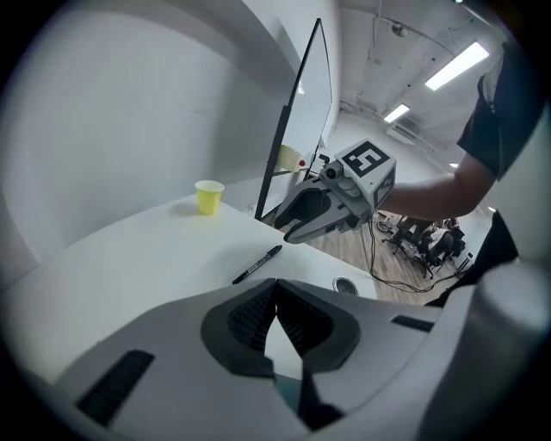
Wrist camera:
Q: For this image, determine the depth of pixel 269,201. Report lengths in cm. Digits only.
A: 172.2
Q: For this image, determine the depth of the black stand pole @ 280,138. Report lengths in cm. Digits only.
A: 50.9
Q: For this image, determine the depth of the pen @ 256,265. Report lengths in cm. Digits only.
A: 23.3
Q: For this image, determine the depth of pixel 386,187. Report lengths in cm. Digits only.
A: 14.6
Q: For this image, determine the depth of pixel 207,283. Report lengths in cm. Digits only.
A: 18.0
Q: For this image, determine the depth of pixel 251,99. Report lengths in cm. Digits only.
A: 59.8
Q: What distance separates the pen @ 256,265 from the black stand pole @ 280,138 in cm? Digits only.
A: 51.8
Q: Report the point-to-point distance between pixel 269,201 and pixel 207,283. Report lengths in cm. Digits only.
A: 157.7
